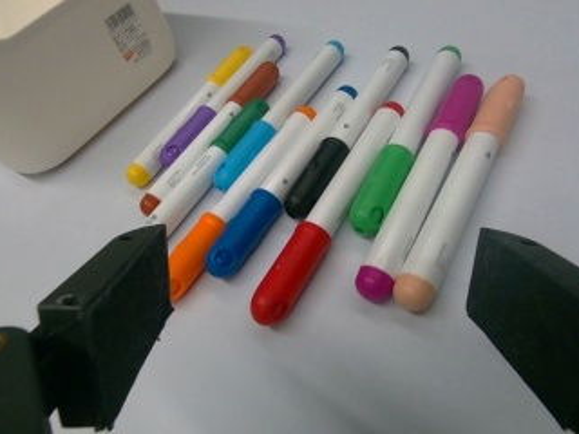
Query: Is it the spot at (442, 33) or the red marker seen at (322, 228) that's closer to the camera?
Result: Should be the red marker seen at (322, 228).
Query: What's the distance to the magenta marker seen at (417, 192) from the camera position?
Result: Roughly 6.9 inches.
Query: Work out how far the peach marker seen at (460, 192) is from the camera's viewpoint.
Result: 6.7 inches, roughly.
Query: From where this photo was taken, how far away is the spot at (406, 386)?
Result: About 5.5 inches.
Query: Which sits closer to the camera, the spot at (82, 301) or the spot at (232, 308), in this frame?
Result: Closer: the spot at (82, 301)
Query: Judging from the image, how far is the magenta marker seen at (417, 192) from the red marker seen at (322, 228)?
Result: My estimate is 1.8 inches.
Query: Tell me which of the spot at (176, 373) and the spot at (283, 35) is more distant from the lens.
Result: The more distant is the spot at (283, 35).
Query: depth from camera for the spot at (444, 286)
Result: Approximately 6.2 inches.
